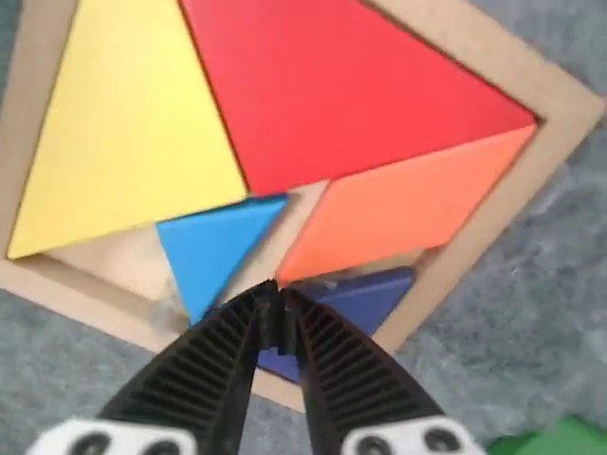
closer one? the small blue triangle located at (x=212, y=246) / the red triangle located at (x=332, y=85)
The red triangle.
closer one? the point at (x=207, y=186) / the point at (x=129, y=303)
The point at (x=207, y=186).
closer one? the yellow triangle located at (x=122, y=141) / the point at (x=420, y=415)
The point at (x=420, y=415).
